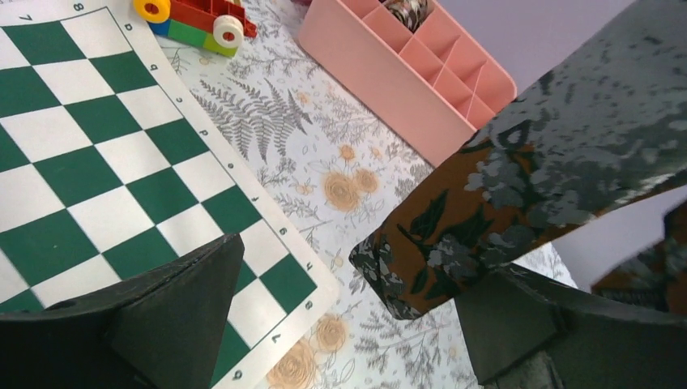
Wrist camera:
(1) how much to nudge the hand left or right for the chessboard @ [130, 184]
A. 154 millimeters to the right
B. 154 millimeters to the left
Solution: B
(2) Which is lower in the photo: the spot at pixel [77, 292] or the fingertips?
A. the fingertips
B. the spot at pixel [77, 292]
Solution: B
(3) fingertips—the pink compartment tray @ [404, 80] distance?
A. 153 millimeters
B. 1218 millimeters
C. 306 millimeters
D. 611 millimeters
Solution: C
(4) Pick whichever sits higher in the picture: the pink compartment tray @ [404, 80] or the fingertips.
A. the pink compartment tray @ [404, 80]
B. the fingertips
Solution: A
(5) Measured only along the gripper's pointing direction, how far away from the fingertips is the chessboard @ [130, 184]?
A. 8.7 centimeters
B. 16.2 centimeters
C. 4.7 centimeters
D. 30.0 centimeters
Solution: A
